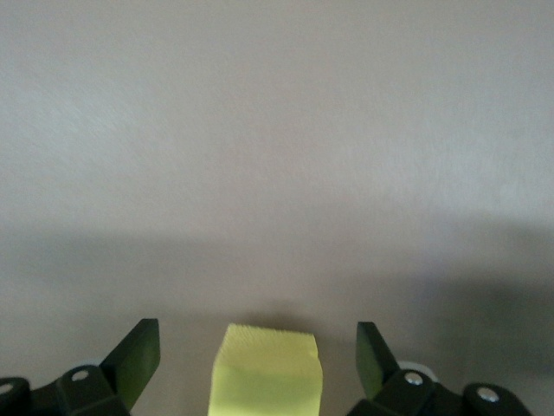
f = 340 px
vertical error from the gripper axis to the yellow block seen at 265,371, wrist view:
0.021 meters down
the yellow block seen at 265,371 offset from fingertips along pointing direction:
0.006 meters
